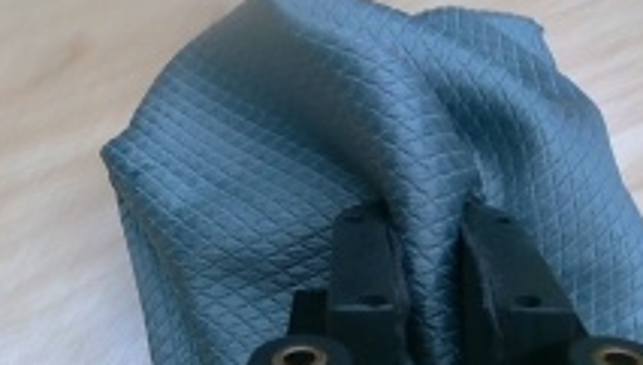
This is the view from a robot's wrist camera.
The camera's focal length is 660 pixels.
### how far apart the spot at (107,318) and the spot at (641,58)
Measure in centimetres. Digits only.
17.4

### how far apart the spot at (478,82) and the spot at (25,348)
Measure in centimetres. Digits only.
11.3

### how far apart the spot at (79,215) and the spot at (10,357)
Measure in centimetres. Digits only.
3.8

### Quick sanity check: the spot at (599,206) more than 20cm out from the camera? Return a boolean.
false

### What's the range from the camera to the spot at (25,348) in centimetres? Digits only.
14.8

### What's the distance from my viewpoint to the spot at (478,82) in centimetres? Digits only.
11.7

